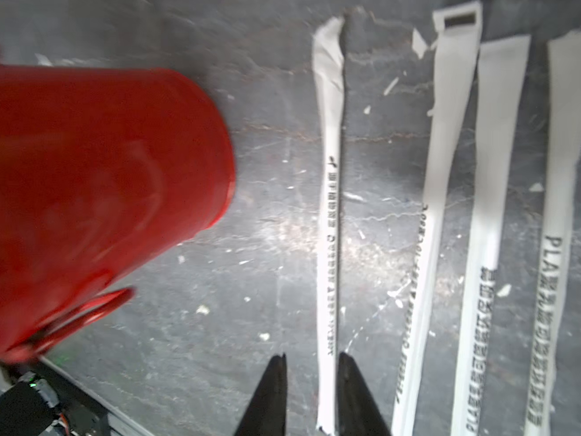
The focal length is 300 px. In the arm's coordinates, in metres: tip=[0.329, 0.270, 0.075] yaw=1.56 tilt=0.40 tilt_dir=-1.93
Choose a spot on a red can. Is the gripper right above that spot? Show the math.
Red can: pixel (69, 169)
Spot straight below the gripper: (365, 263)
Gap right in the image ≈ -0.080 m
Gap up in the image ≈ 0.056 m
Image right, in the arm's axes = (cos(yaw), sin(yaw)) = (cos(1.56), sin(1.56)) = (0.011, 1.000)
Image up, in the arm's axes = (-sin(yaw), cos(yaw)) = (-1.000, 0.011)
Move = gap right × image right + gap up × image up = -0.080 × (0.011, 1.000) + 0.056 × (-1.000, 0.011) = (-0.057, -0.079) m
New position = tip + move = (0.329, 0.270) + (-0.057, -0.079) = (0.272, 0.191) m
Distance to move = √((-0.057)² + (-0.079)²) = 0.097 m
Lined up (within 0.02 m)? 0.097 ≥ 0.02, so no
